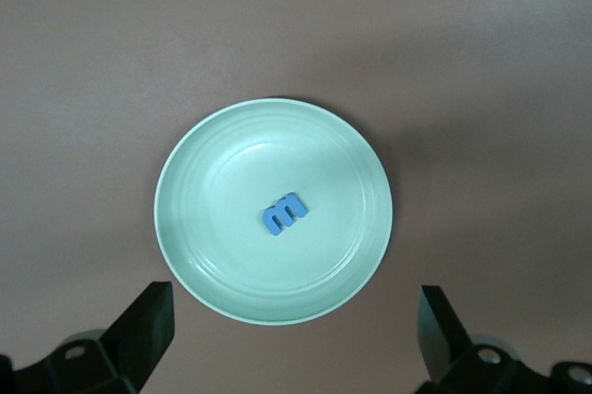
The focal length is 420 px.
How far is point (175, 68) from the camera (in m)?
0.35
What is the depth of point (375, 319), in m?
0.40
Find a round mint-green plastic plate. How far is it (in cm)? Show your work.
Location: (259, 151)
Edges: (155, 212), (391, 212)
Size in the image = 391 - 155 = 236 px
Physical size ≈ 19.8 cm
Depth = focal length * physical size / size in the image = 420 * 19.8 / 236 = 35.2 cm
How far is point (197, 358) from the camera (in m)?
0.40
